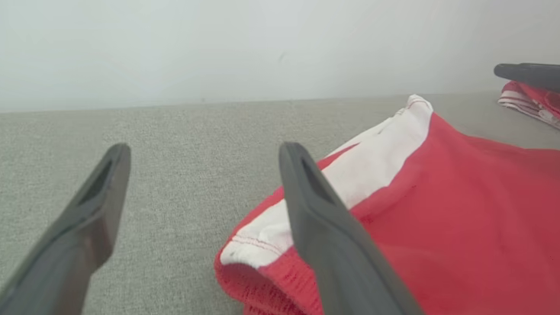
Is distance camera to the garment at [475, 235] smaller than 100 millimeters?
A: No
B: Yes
A: No
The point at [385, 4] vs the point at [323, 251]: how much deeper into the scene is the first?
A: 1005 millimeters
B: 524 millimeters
B: 524 millimeters
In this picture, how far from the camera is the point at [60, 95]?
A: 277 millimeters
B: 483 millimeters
B: 483 millimeters
